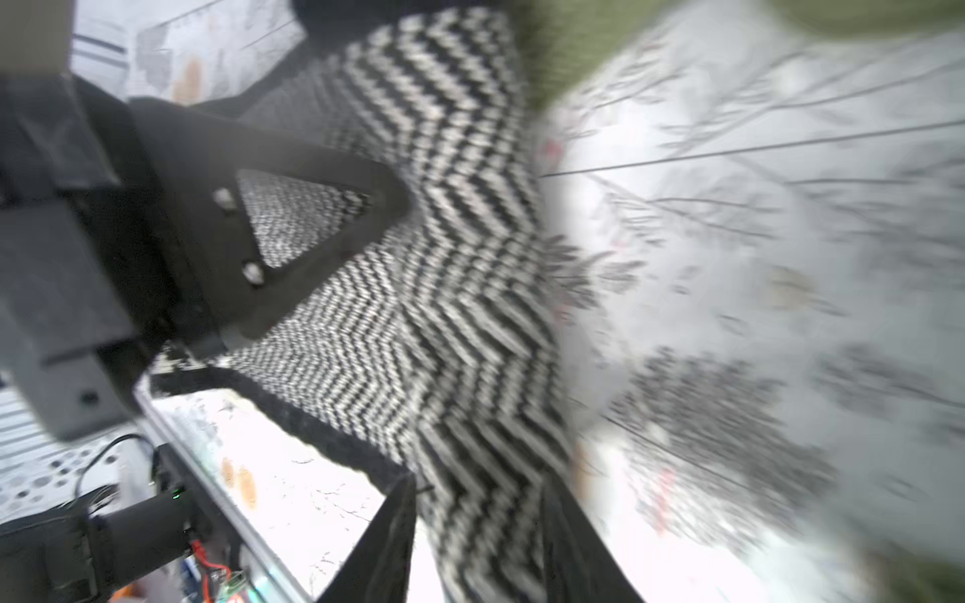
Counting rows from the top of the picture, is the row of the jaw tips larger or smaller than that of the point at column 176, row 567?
smaller
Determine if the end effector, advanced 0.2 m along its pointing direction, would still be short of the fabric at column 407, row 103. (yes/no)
no
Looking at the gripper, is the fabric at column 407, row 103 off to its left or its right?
left
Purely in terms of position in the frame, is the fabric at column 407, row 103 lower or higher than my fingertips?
higher
